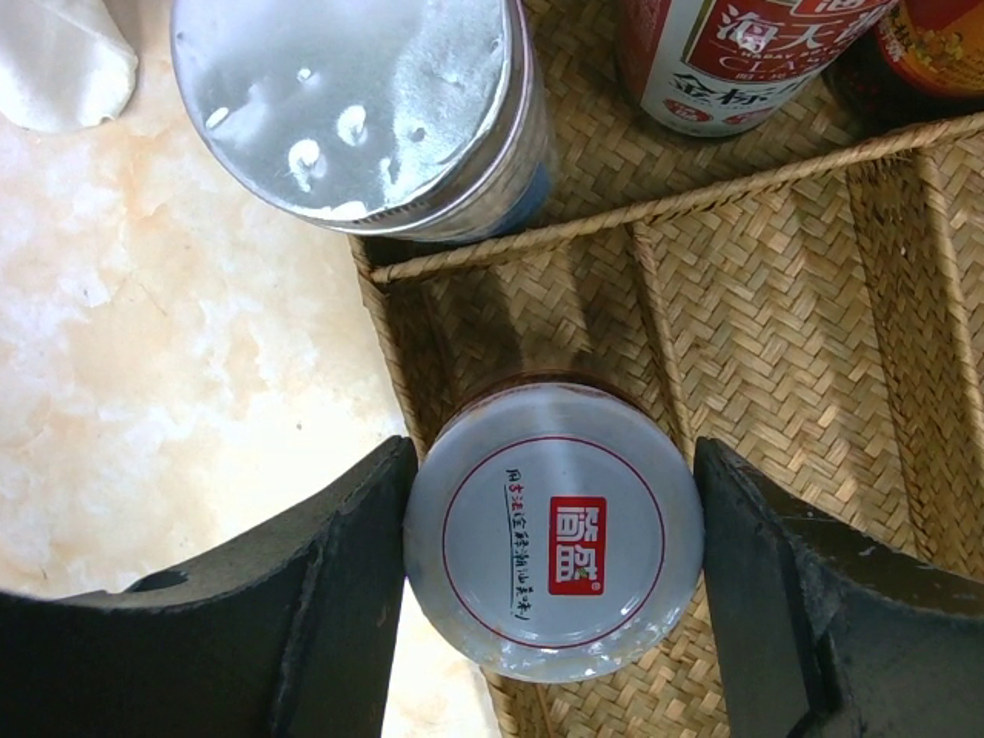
Operator: Is the separation between the tall bottle at <946, 53> and the tool tip below 70 mm? Write 1 for yes and 0 for no.
Robot: 0
Operator: The gripper must shift which way to line up with the brown tray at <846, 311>, left or right?
Robot: right
Operator: Estimate depth: the brown tray. In mm, please.
Robot: 254 mm
